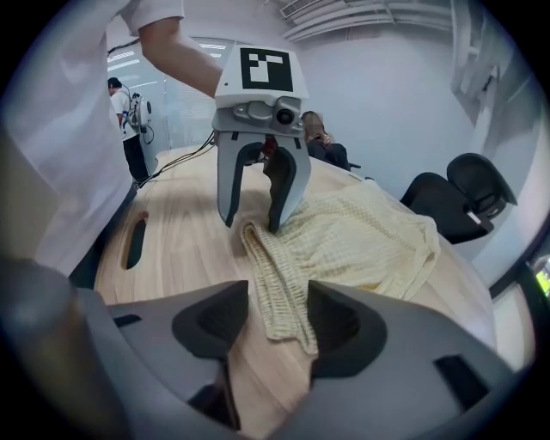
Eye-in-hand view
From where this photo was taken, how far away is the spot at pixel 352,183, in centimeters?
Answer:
40.0
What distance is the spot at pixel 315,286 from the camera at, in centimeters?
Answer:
8.7
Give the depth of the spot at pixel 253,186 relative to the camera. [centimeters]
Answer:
28.0
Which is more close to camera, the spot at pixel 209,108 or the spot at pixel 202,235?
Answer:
spot at pixel 202,235
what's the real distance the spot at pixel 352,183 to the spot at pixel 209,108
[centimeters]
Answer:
308.8
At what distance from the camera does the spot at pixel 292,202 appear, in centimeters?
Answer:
14.1
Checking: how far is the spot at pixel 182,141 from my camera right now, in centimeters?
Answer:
222.0
